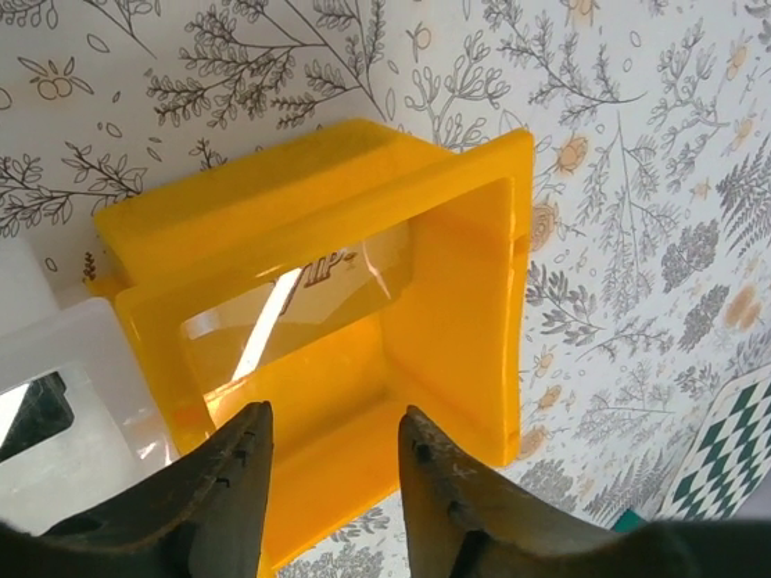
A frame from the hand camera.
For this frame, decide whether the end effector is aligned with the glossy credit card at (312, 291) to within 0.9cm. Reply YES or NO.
NO
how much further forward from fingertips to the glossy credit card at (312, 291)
About 6.1cm.
